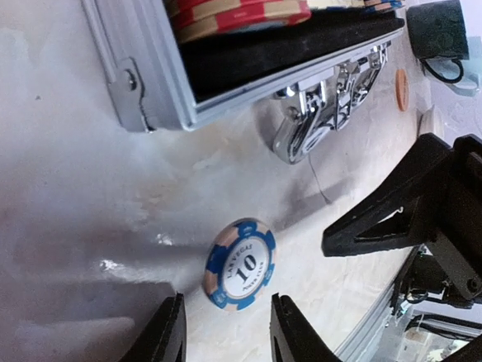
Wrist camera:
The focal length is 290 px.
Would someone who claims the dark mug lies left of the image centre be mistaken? yes
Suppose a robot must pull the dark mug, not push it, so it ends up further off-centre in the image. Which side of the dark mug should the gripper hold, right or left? right
